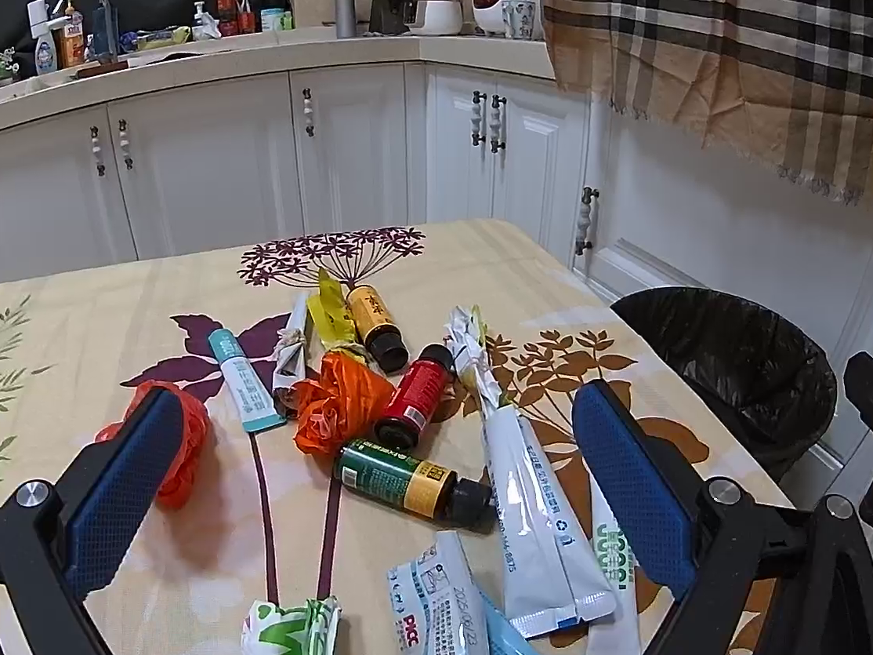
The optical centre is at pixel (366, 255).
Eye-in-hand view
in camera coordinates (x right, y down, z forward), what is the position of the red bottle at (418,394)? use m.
(0.022, 0.071, 0.242)
